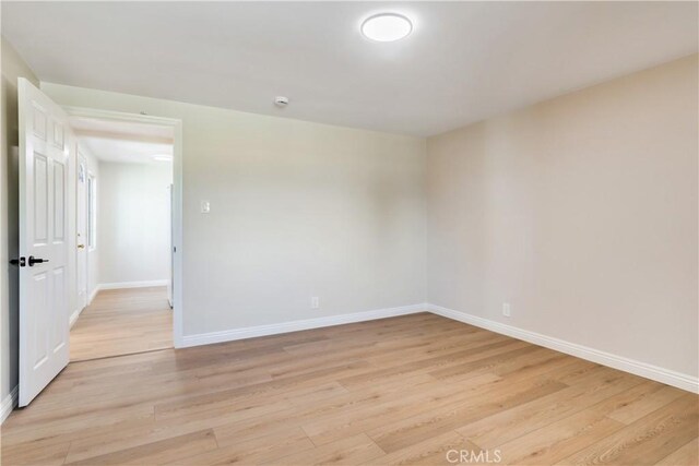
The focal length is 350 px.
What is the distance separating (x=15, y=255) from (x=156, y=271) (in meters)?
5.17

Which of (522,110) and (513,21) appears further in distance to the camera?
(522,110)

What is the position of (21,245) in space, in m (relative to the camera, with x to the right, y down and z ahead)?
(-2.04, 0.07, 2.20)

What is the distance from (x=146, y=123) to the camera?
3.31 metres

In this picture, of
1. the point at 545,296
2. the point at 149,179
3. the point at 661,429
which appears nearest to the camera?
the point at 661,429

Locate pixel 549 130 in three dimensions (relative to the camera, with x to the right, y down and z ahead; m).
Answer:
(1.91, -0.98, 3.37)

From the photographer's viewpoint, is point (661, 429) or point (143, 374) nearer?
point (661, 429)

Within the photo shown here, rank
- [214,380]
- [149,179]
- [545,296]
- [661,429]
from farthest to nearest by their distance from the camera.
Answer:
[149,179], [545,296], [214,380], [661,429]

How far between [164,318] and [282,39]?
385cm

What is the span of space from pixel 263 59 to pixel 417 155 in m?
2.80

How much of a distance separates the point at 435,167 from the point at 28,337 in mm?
4364

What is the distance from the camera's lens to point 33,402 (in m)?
2.33

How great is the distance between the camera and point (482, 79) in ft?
9.46

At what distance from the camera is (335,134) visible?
425cm

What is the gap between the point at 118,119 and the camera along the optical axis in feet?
10.4

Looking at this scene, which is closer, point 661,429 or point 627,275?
point 661,429

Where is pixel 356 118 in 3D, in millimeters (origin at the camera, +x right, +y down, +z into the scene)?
(79, -1282, 3947)

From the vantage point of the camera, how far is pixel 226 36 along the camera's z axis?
2234 millimetres

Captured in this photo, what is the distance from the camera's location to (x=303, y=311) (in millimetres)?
4059

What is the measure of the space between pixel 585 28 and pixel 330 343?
10.5 ft

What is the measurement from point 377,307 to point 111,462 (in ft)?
10.5

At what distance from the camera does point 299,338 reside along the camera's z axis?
3707 millimetres

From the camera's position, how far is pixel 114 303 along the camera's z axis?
544cm
